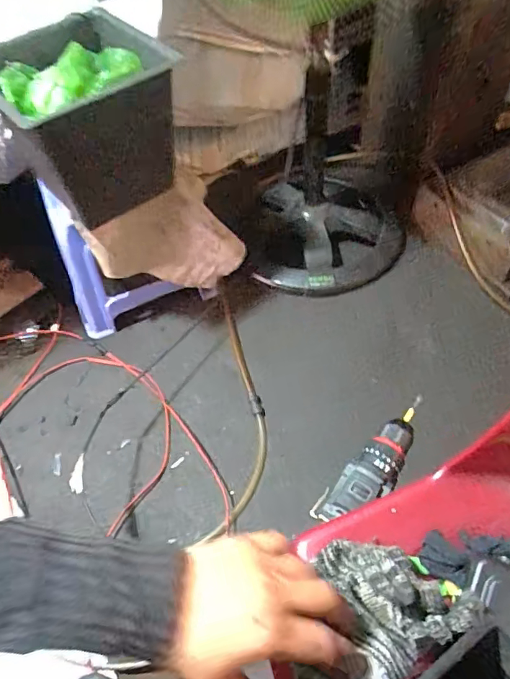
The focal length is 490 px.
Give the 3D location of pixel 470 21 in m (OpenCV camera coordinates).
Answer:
(0.502, -0.741, 1.138)

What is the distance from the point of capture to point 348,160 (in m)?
1.286

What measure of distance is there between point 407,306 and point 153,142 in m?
0.593

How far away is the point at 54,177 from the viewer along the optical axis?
92.2cm

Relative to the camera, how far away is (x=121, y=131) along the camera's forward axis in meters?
0.794

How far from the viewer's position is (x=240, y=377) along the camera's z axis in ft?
2.961

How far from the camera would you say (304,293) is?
102.4 centimetres

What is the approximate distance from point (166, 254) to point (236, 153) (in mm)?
562

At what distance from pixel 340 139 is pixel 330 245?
541mm

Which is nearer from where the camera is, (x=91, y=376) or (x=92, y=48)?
(x=92, y=48)

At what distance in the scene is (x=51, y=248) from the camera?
3.516 feet

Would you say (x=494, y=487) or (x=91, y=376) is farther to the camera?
(x=91, y=376)

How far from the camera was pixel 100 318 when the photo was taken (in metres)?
0.951

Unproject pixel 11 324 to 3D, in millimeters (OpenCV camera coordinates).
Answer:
(-510, -31, 1025)

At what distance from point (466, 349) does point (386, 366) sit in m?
0.165

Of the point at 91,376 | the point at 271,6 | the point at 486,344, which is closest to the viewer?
the point at 271,6

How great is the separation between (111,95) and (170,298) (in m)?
0.401

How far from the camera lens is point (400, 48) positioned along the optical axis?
3.955 ft

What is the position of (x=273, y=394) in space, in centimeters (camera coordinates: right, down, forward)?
(4.1, 12.3, 108.8)

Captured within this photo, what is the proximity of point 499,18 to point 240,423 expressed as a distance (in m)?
1.131

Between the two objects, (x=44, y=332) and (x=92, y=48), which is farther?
(x=44, y=332)

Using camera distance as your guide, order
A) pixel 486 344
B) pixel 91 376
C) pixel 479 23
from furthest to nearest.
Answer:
pixel 479 23, pixel 486 344, pixel 91 376

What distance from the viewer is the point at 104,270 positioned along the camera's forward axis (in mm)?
869
